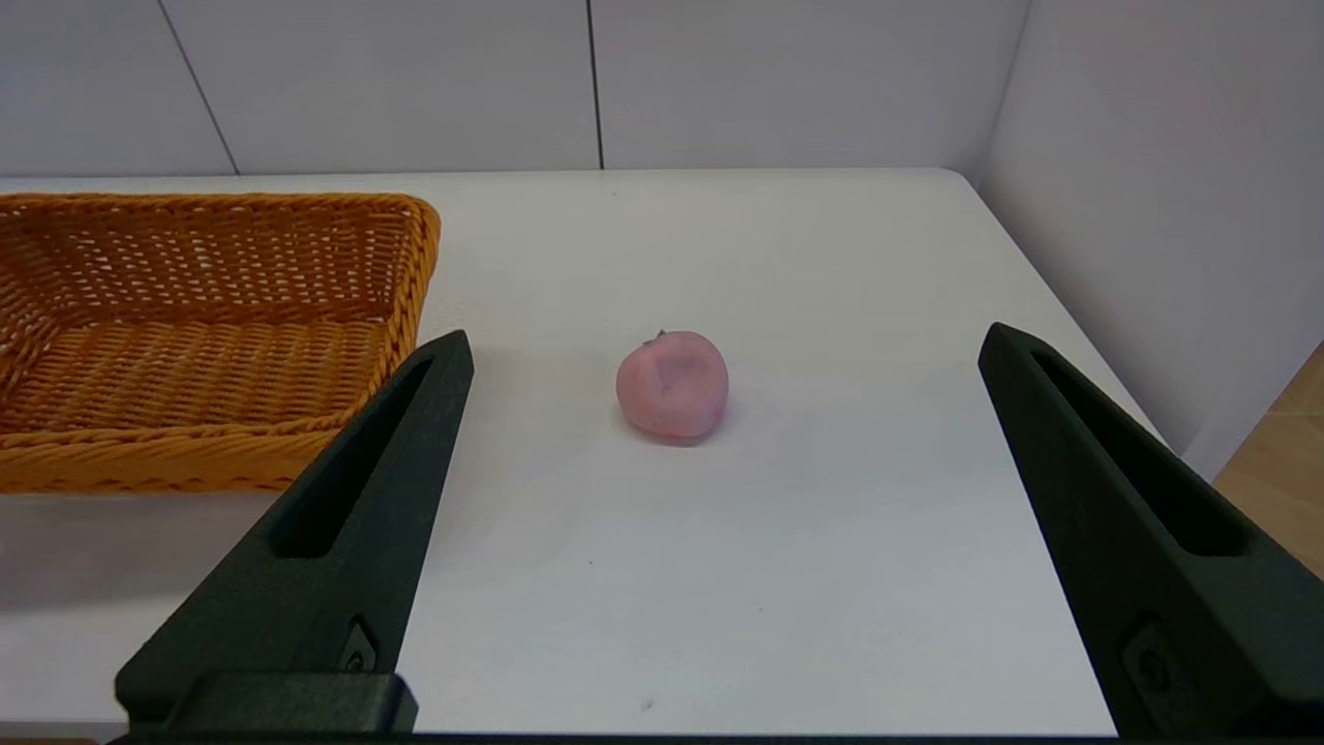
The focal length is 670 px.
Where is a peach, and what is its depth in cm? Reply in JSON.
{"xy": [673, 384], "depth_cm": 35.3}
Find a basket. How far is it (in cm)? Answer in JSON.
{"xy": [209, 314], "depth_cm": 44.2}
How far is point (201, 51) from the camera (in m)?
0.64
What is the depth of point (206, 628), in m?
0.07
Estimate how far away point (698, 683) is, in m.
0.27
